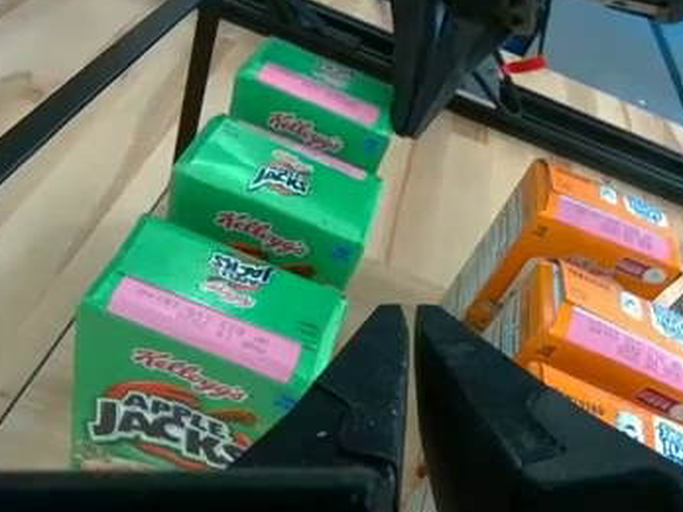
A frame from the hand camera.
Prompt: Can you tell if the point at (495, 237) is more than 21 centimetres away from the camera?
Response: Yes

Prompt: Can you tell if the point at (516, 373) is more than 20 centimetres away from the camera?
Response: No

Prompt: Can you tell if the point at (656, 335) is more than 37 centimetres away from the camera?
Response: No

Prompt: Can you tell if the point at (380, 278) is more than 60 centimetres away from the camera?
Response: No

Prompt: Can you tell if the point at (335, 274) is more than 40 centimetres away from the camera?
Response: No

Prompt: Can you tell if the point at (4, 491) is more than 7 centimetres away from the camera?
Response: No

